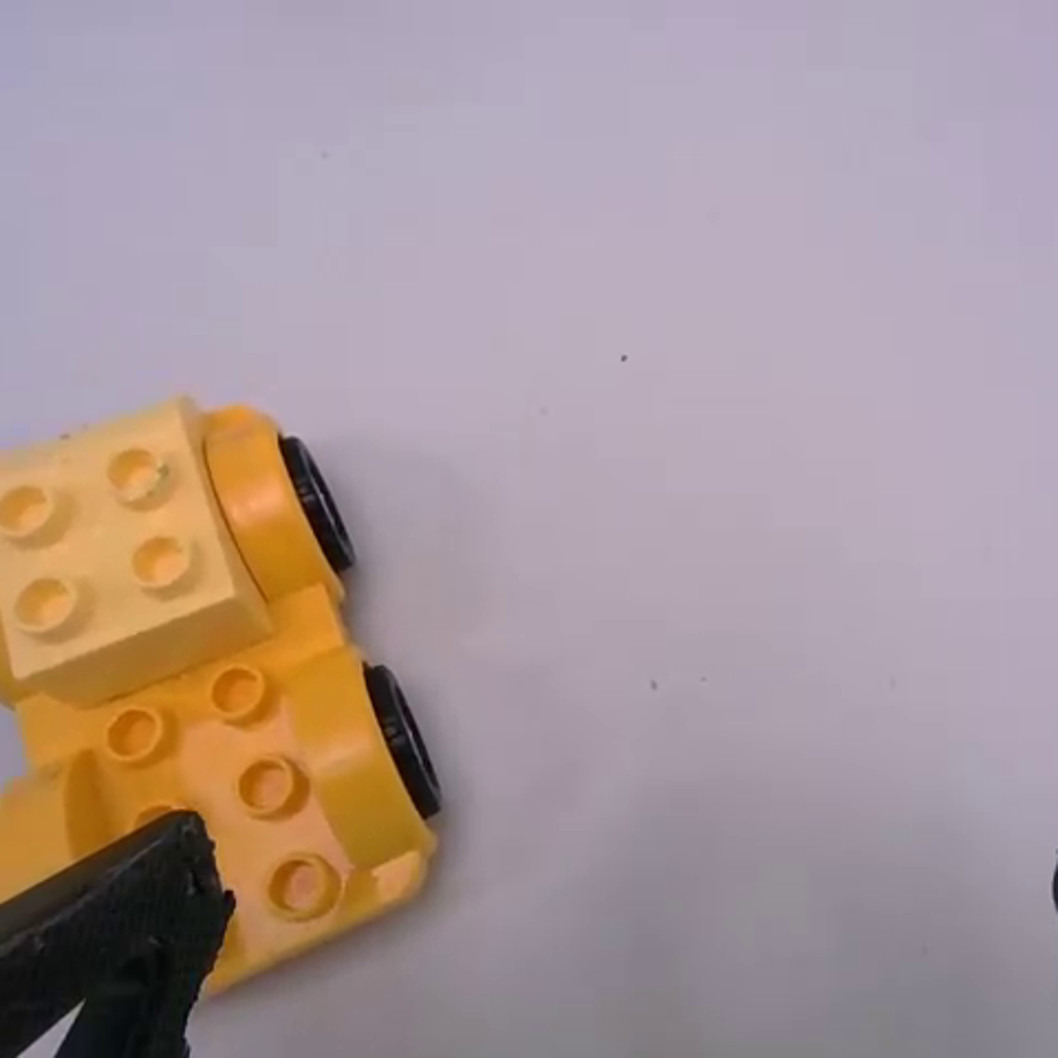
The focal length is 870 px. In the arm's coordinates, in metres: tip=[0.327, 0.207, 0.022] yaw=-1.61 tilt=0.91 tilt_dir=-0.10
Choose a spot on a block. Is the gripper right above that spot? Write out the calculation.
Block: pixel (124, 585)
Going straight down, the gripper lands at: (614, 894)
Error right in the picture ~ -0.075 m
Error up in the picture ~ 0.039 m
Picture right, in the arm's axes = (cos(yaw), sin(yaw)) = (cos(-1.61), sin(-1.61)) = (-0.039, -0.999)
Picture up, in the arm's axes = (-sin(yaw), cos(yaw)) = (0.999, -0.039)
Move = error right * picture right + error up * picture up = -0.075 * (-0.039, -0.999) + 0.039 * (0.999, -0.039) = (0.042, 0.073) m
New position = tip + move = (0.327, 0.207) + (0.042, 0.073) = (0.369, 0.280) m
Length of the move = sqrt(0.042**2 + 0.073**2) = 0.084 m
Lined up (within 0.02 m)? 0.084 >= 0.02, so no
